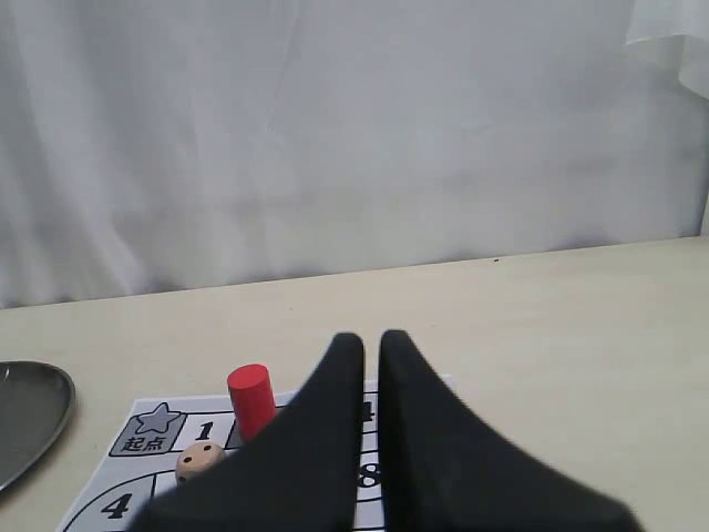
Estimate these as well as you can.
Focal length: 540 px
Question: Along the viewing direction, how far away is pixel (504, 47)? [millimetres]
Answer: Approx. 625 mm

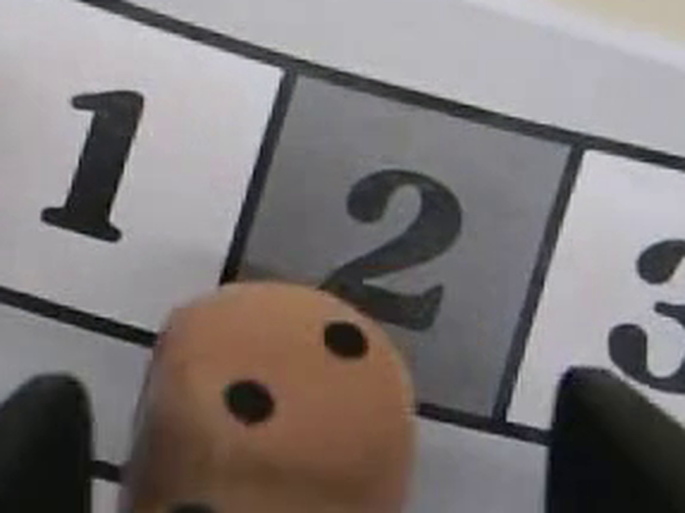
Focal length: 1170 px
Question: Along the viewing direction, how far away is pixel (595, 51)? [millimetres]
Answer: Approx. 181 mm

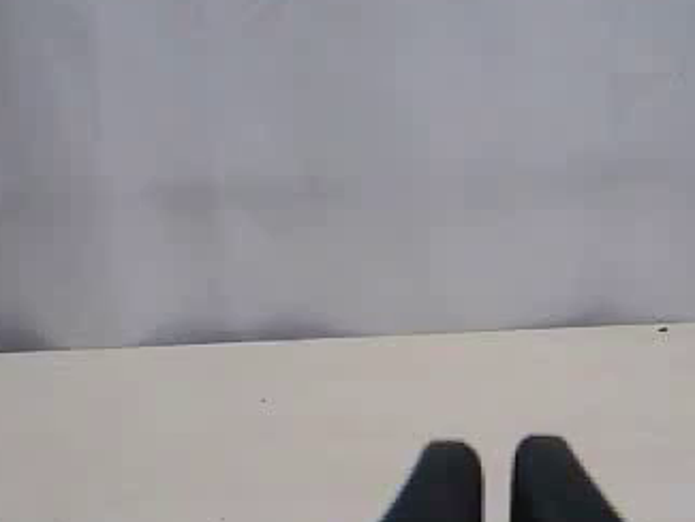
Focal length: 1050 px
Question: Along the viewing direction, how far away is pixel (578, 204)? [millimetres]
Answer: Approx. 701 mm

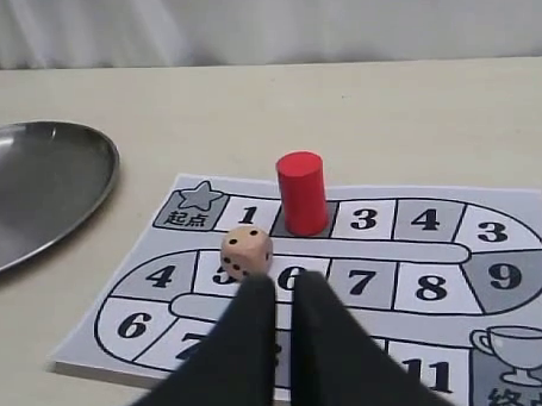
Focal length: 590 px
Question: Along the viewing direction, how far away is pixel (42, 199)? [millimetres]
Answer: Approx. 523 mm

